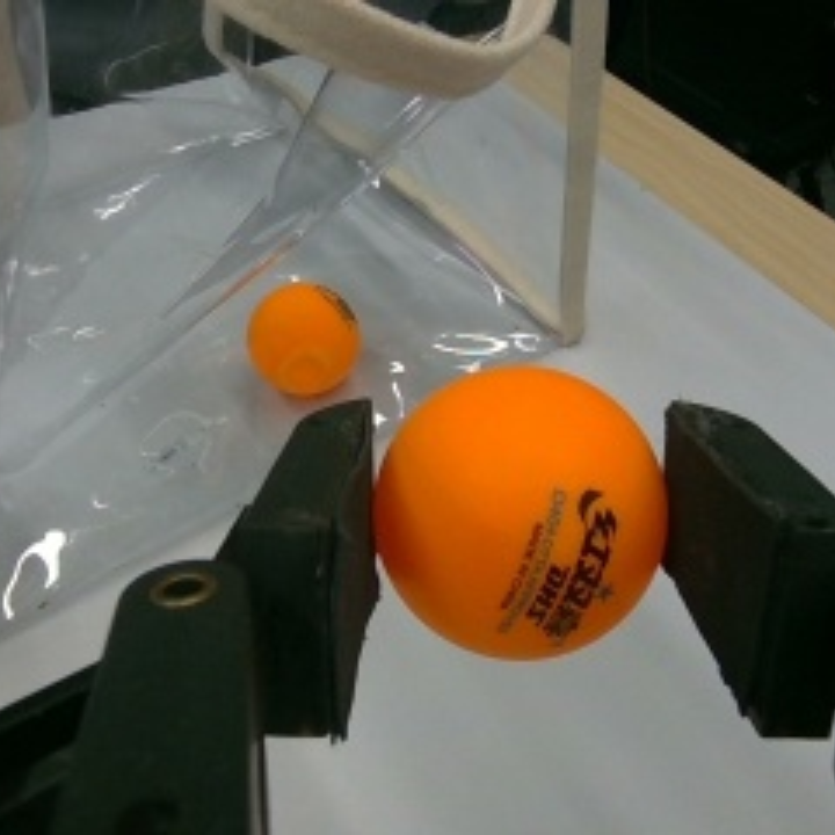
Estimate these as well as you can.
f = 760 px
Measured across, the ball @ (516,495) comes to 3 centimeters.
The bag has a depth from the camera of 32 centimeters.
